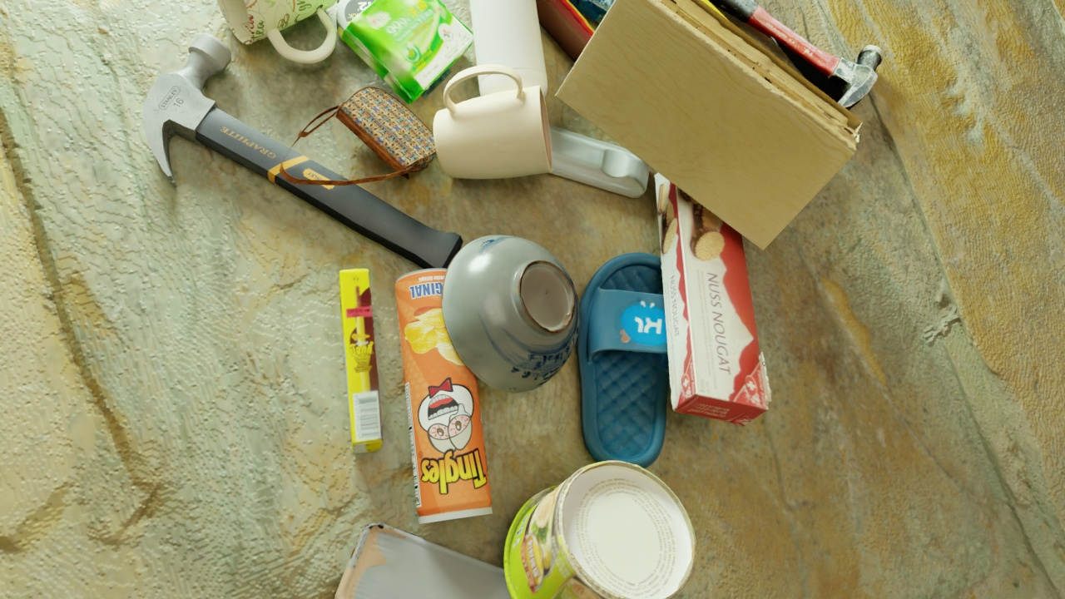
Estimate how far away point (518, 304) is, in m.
0.647
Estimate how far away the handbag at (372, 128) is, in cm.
67.3
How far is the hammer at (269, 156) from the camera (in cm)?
71.0
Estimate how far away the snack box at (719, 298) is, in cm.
72.2
